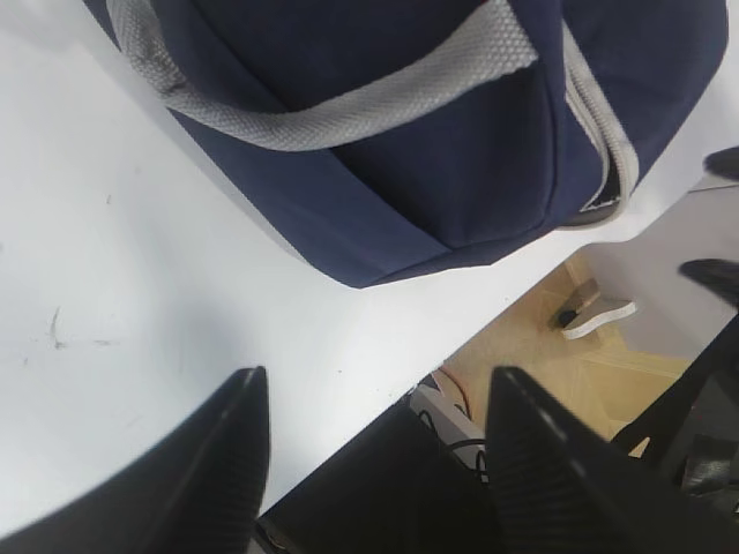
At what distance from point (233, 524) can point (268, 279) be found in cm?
24.5

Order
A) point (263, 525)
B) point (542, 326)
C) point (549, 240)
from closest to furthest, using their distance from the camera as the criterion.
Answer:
point (549, 240)
point (263, 525)
point (542, 326)

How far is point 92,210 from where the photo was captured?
296 mm

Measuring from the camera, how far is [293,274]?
341 millimetres

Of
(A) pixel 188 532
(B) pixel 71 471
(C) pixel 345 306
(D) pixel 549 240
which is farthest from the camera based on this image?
(D) pixel 549 240

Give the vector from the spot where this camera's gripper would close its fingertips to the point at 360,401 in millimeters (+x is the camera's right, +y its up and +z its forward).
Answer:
(-8, -58, 239)

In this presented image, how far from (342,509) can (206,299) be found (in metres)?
0.458

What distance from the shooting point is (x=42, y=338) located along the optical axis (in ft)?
0.936

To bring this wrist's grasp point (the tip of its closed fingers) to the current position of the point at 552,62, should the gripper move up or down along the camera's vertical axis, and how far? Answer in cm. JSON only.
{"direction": "up", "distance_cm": 8.3}

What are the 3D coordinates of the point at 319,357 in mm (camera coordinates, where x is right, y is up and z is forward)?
(-31, -60, 348)

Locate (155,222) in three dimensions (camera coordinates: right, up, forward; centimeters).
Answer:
(-11.6, 2.0, 30.8)

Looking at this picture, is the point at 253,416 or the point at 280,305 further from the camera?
the point at 280,305

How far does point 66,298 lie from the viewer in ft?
0.952

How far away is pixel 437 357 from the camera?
384 millimetres

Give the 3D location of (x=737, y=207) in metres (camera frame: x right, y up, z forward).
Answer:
(0.606, 0.087, 0.946)

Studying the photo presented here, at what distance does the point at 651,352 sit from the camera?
1378 mm

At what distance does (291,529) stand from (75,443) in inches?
19.36

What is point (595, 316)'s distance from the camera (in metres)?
1.346

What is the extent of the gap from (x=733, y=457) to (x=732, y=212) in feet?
1.841

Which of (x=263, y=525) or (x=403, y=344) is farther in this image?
(x=263, y=525)

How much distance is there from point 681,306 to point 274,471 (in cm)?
109.7

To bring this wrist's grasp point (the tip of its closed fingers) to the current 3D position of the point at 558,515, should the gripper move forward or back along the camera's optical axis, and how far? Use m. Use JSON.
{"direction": "back", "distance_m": 0.038}

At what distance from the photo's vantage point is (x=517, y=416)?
9.9 cm

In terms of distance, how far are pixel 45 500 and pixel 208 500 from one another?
26.4 cm

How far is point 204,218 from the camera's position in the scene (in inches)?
12.58

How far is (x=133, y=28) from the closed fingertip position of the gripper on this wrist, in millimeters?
169
